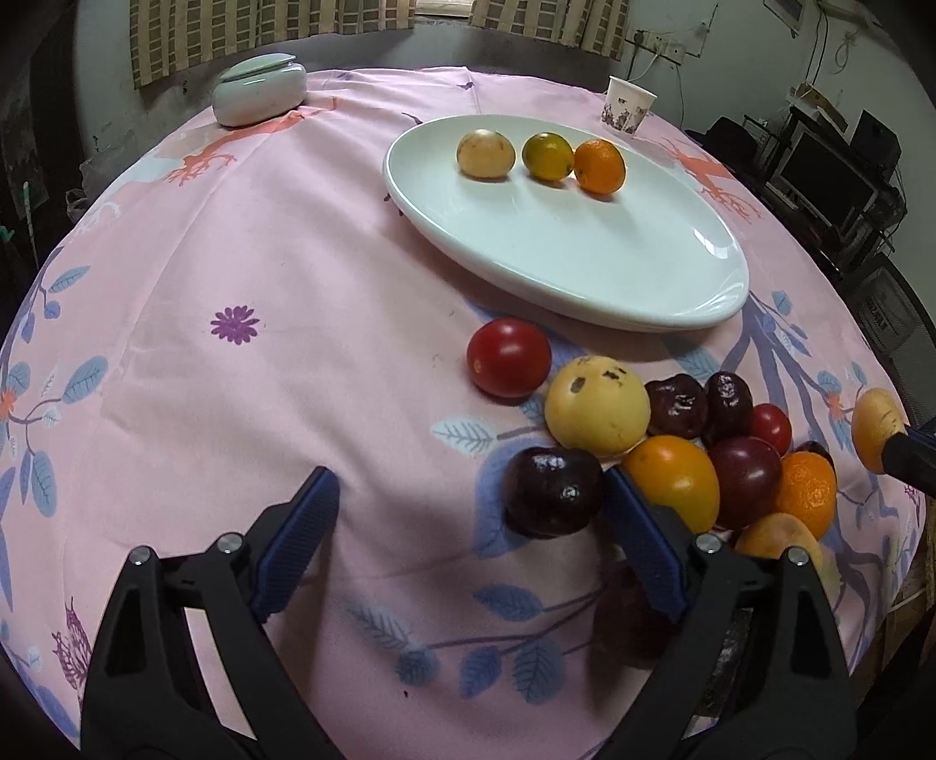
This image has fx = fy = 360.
If detections are sorted by top-left-origin y in ascending order, which comes first, the glossy dark purple plum or the round red tomato at [509, 358]?
the round red tomato
If you swept your eyes up from the bottom edge of the picture, which of the round red tomato at [509, 358] or the glossy dark purple plum would you come to first?
the glossy dark purple plum
